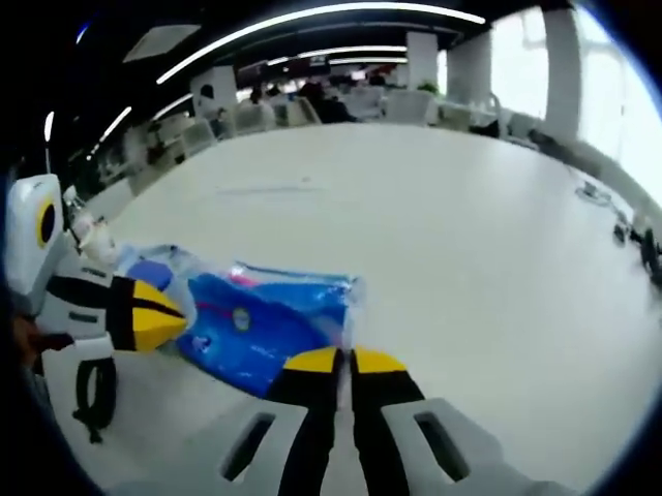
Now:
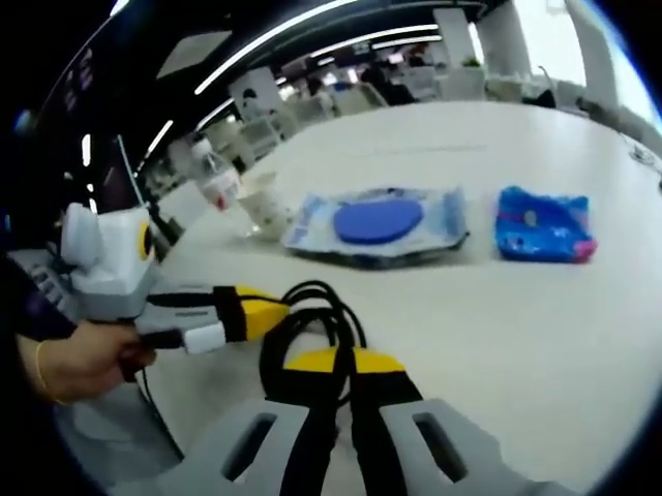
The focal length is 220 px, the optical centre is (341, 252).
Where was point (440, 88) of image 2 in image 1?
[385, 108]
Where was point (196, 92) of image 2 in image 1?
[157, 82]
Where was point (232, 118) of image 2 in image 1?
[187, 113]
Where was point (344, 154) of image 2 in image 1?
[197, 187]
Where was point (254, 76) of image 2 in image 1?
[218, 73]
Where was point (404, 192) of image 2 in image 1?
[175, 252]
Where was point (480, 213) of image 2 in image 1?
hidden
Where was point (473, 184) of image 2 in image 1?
[243, 246]
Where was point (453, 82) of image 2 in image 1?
[399, 104]
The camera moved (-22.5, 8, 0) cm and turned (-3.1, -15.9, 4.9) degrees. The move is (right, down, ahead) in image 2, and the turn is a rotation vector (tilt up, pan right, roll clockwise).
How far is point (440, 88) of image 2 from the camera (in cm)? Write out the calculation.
In image 1: (385, 108)
Lens distortion: too large to triangulate
Depth ≈ 196.0 cm
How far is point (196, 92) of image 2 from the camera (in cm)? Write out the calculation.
In image 1: (157, 82)
Lens distortion: too large to triangulate
Depth ≈ 326.3 cm
